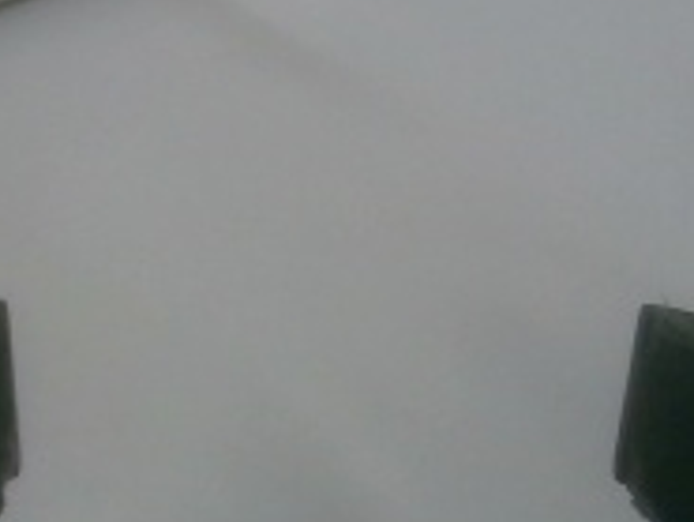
viewer distance to the point at (208, 16):
338 mm.
which farther the point at (692, 230) vs the point at (538, 490):
The point at (692, 230).
camera-nearest of the point at (433, 399) and the point at (73, 148):
The point at (433, 399).
depth to the point at (620, 167):
275 mm.
the point at (515, 5) range from camera:
344 mm.
spatial distance the point at (515, 5) to the point at (692, 230):
134 mm.
true distance the point at (73, 148) to the point at (620, 167):
182 mm.
